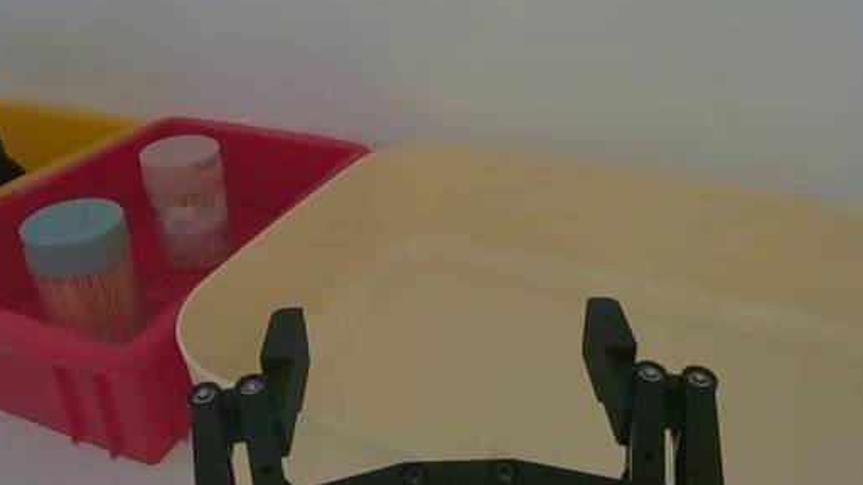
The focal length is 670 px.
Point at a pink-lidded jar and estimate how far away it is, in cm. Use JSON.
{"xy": [182, 167], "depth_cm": 40.8}
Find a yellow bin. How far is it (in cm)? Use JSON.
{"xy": [48, 137], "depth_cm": 53.5}
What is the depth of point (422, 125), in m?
0.475
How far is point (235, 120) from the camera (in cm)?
51.7
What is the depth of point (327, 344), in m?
0.383
